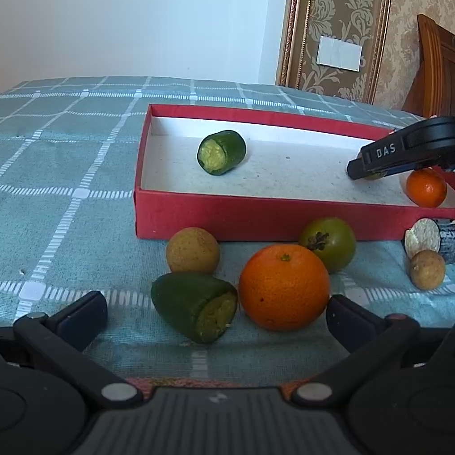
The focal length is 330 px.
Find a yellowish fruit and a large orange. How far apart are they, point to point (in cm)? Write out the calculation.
Yellowish fruit: pixel (192, 250), depth ≈ 16.6 cm
Large orange: pixel (284, 284), depth ≈ 13.7 cm
Difference across the image ≈ 4.2 cm
Depth difference = 16.6 - 13.7 = 2.9 cm
Distance = √(difference across the image² + depth difference²) = √(4.2² + 2.9²) = 5.1 cm
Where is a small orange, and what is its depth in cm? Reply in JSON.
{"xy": [426, 187], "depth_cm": 26.1}
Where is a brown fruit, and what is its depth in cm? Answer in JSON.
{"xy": [428, 264], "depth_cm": 17.6}
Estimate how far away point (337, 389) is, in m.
0.061
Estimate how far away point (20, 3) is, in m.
0.592
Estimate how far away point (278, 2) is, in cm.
77.3
